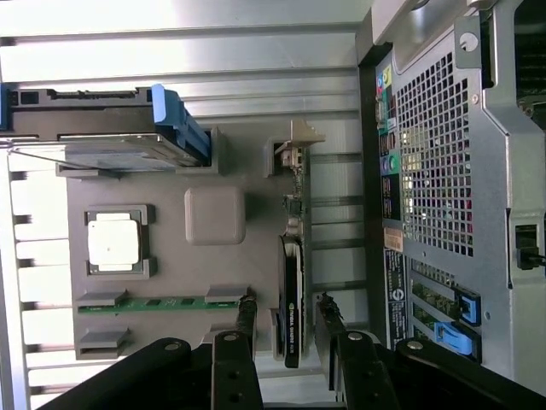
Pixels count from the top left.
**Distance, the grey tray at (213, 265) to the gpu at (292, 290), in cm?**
9.9 cm

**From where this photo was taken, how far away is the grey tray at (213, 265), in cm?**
30.3 cm

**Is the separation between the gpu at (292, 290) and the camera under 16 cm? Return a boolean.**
false

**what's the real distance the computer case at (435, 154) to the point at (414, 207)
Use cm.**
4.6 cm

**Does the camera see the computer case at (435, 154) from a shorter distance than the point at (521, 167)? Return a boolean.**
false

